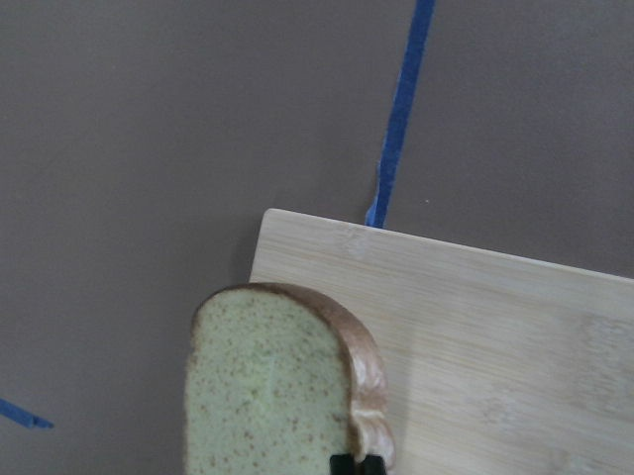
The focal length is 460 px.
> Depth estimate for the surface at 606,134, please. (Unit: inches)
8.1
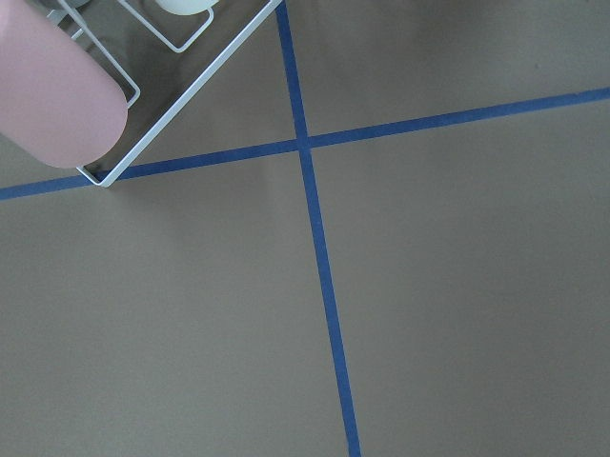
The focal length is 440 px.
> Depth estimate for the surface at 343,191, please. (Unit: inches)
14.9
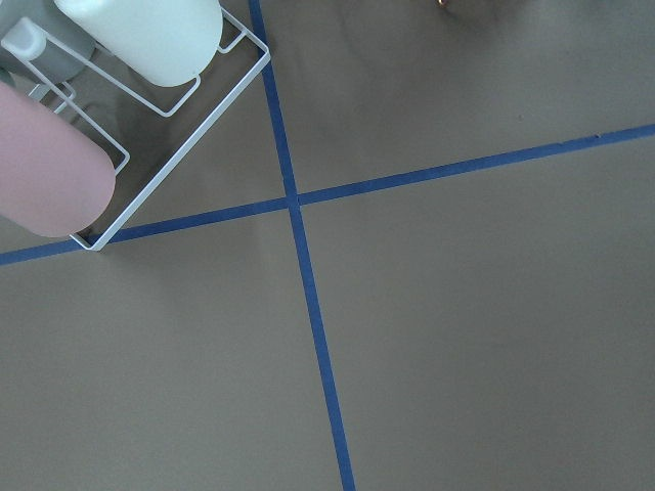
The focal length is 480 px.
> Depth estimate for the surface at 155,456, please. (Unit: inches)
15.6
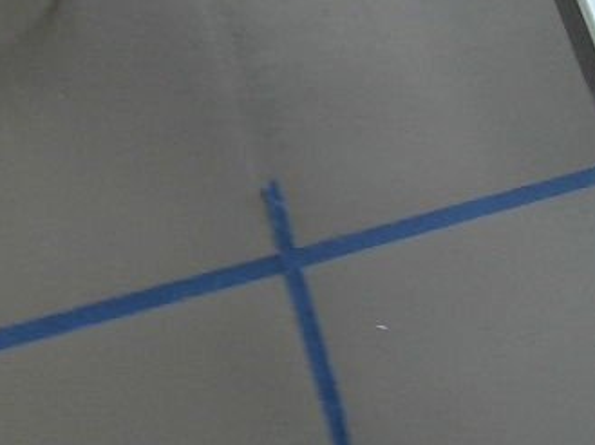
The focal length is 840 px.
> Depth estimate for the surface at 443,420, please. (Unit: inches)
15.6
